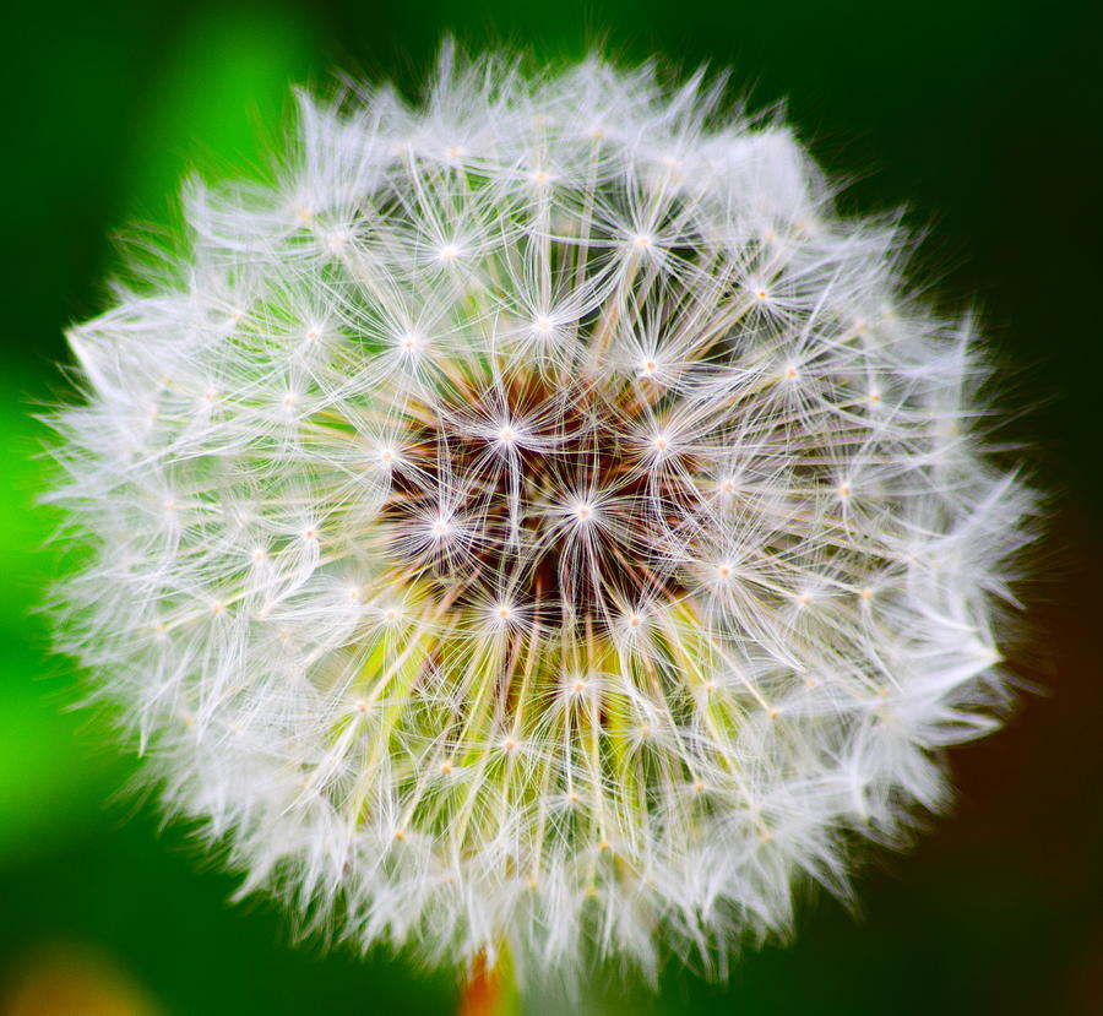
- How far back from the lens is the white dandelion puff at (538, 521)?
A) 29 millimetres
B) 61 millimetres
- B)
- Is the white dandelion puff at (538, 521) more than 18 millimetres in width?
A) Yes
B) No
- A)
